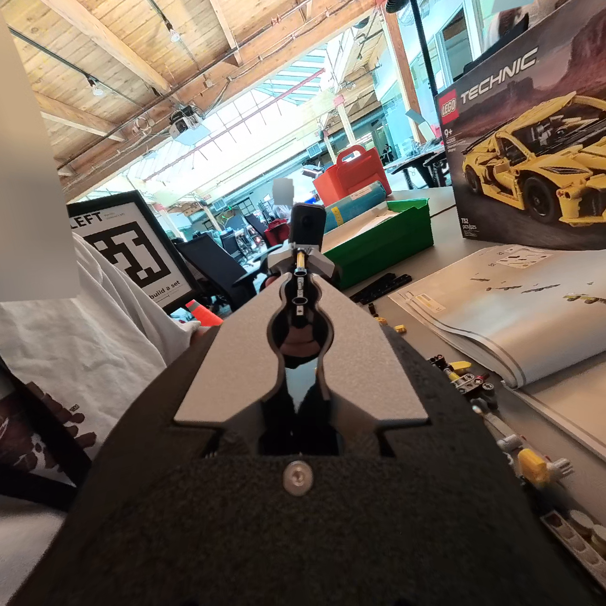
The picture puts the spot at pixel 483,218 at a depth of 45.1 centimeters.
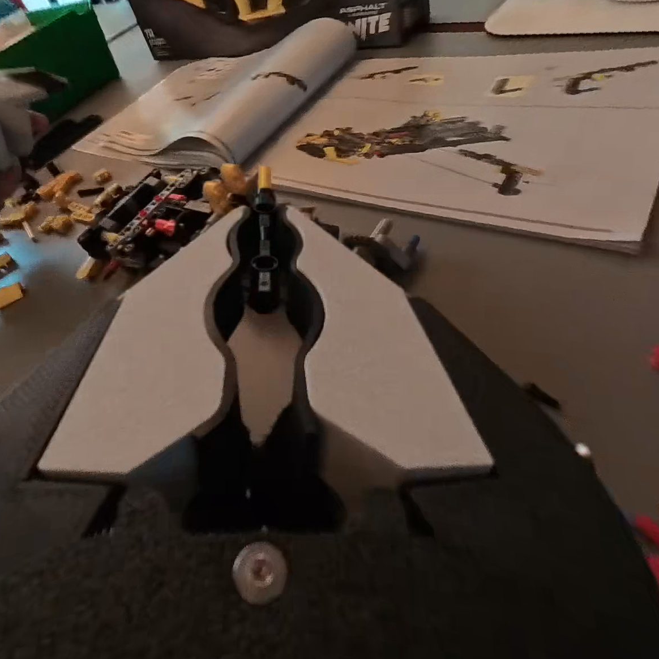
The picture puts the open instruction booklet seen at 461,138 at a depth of 30.1 centimeters.
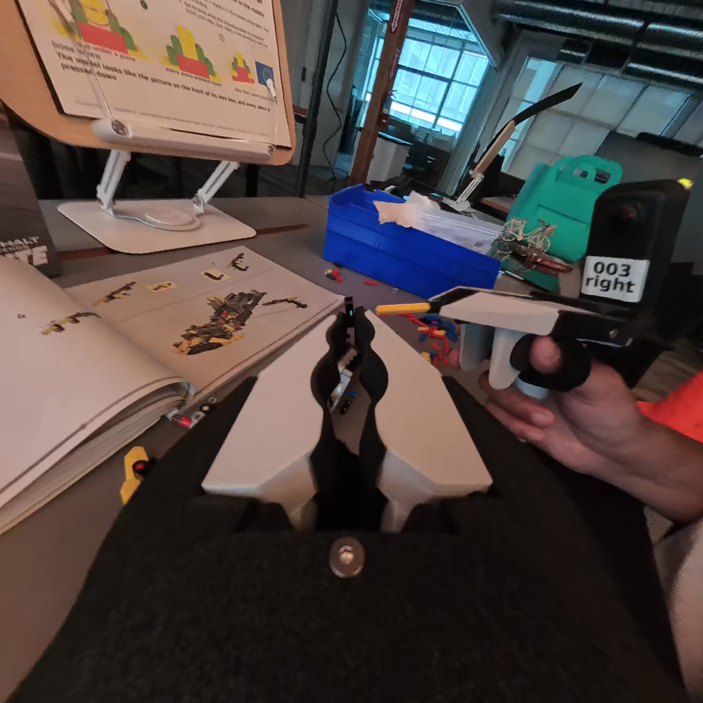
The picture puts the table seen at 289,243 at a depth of 53.1 centimeters.
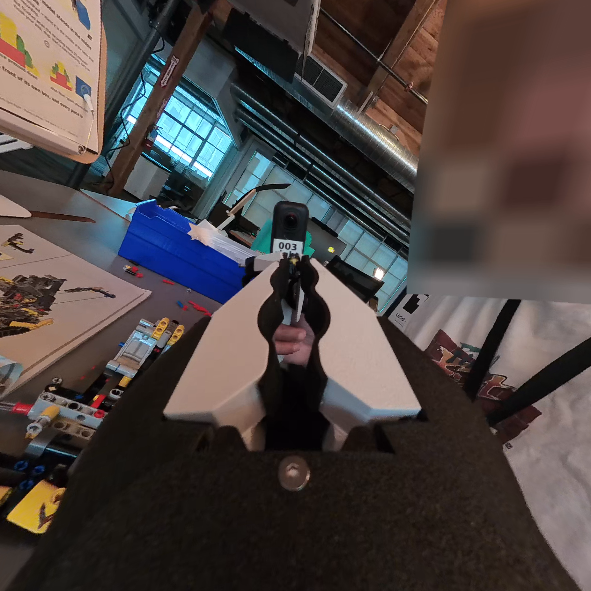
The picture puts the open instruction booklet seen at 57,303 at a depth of 27.9 centimeters.
